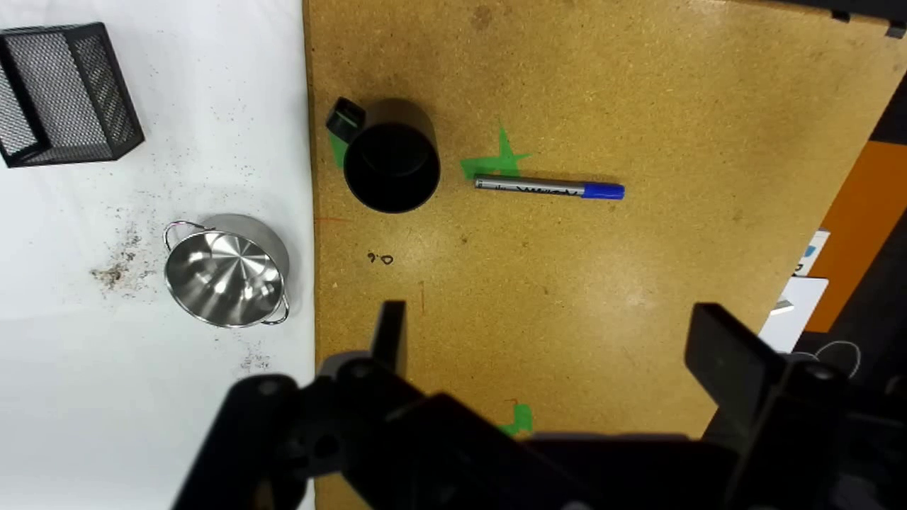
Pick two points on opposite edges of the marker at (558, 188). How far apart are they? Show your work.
Physical size ≈ 16.8 cm
Opposite edges: (475, 182), (624, 193)
Apparent size = √((624 - 475)² + (193 - 182)²) = 149 px
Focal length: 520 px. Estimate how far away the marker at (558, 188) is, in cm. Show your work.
Distance from the camera = focal length · physical size / apparent size = 520 · 16.8 / 149 = 58.6 cm
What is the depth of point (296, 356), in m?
0.680
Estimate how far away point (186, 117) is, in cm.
51.4
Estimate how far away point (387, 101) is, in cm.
50.6
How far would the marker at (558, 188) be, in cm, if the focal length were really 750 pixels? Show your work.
Distance from the camera = focal length · physical size / apparent size = 750 · 16.8 / 149 = 84.6 cm
